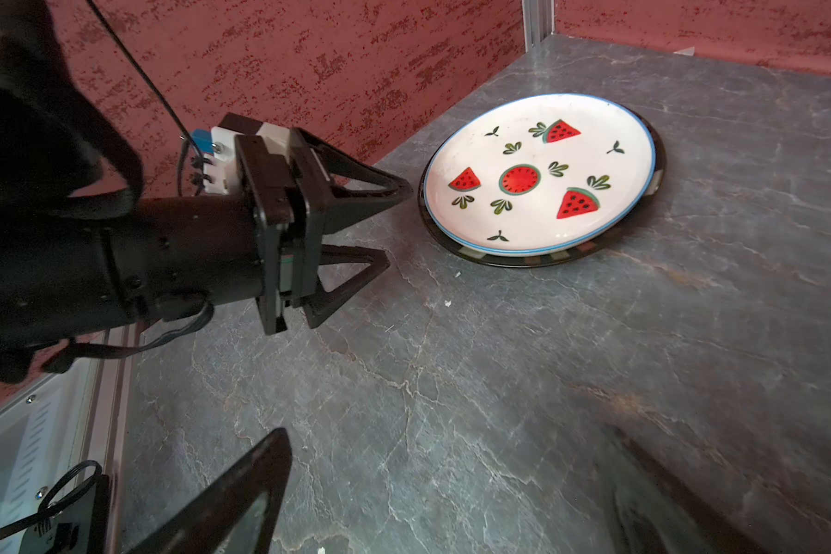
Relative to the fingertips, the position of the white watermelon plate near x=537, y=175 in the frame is higher.
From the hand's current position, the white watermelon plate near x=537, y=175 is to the right.
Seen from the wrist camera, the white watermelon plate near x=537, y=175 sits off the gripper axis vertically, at 29 mm up.
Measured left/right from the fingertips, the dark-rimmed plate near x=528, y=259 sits 73 mm right.
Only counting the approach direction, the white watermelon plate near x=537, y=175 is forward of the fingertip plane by 242 mm.
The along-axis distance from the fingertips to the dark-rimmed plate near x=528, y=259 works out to 159 mm.
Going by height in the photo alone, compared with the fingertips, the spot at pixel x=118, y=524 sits lower.
